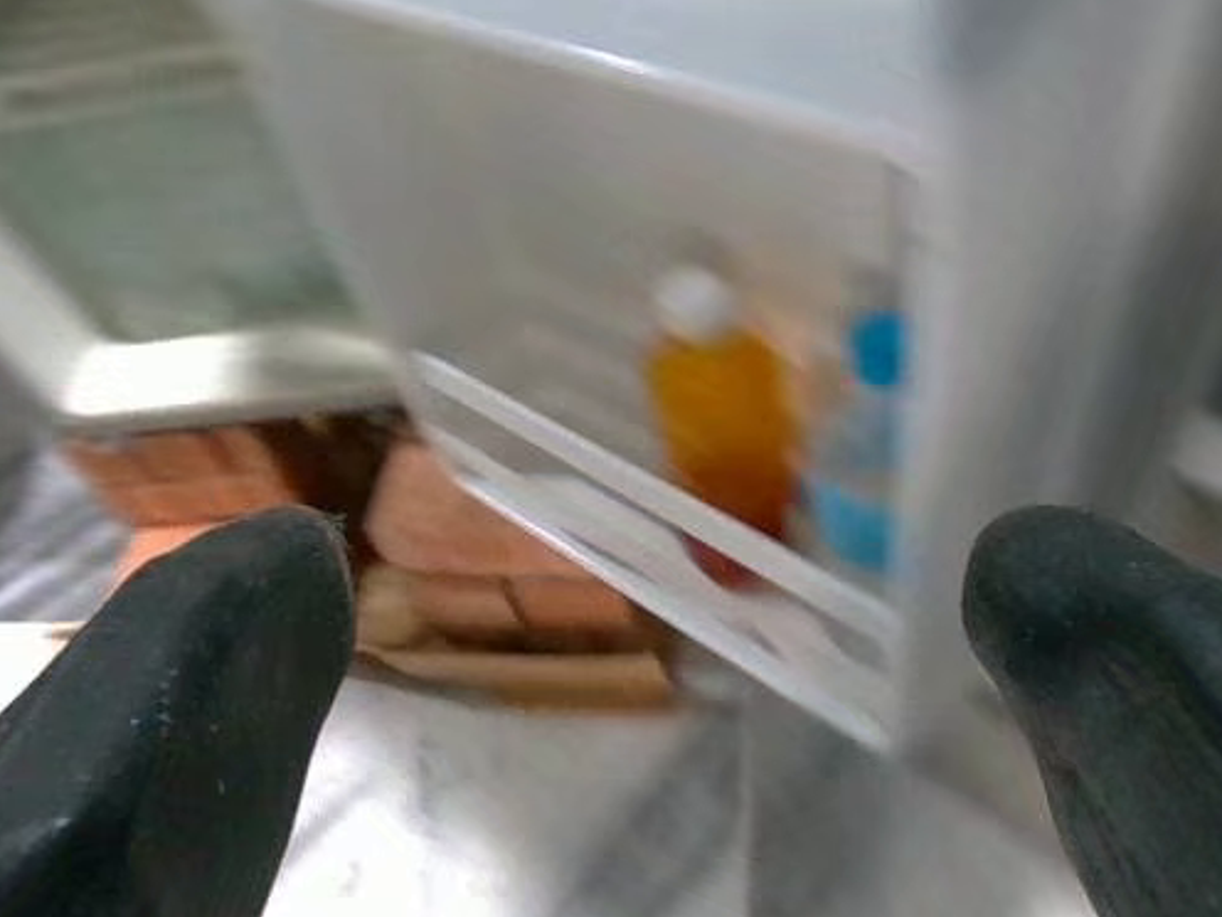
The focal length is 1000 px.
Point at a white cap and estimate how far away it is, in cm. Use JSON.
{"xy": [693, 299], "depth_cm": 44.2}
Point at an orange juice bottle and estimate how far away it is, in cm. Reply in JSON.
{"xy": [715, 378], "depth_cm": 45.9}
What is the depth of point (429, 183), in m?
0.507
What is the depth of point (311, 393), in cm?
83.1
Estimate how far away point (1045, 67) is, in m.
0.232
